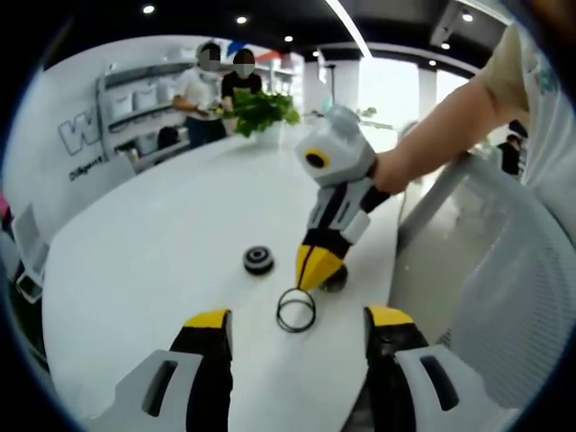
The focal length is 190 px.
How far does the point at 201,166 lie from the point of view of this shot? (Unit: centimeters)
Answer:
about 71 centimeters
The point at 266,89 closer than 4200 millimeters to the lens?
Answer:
yes
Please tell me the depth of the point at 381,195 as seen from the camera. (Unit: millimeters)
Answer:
about 205 millimeters
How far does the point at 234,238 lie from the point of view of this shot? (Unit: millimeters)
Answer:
about 318 millimeters
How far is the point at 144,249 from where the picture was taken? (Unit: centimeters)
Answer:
about 29 centimeters
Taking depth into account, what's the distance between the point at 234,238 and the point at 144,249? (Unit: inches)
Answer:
about 8 inches
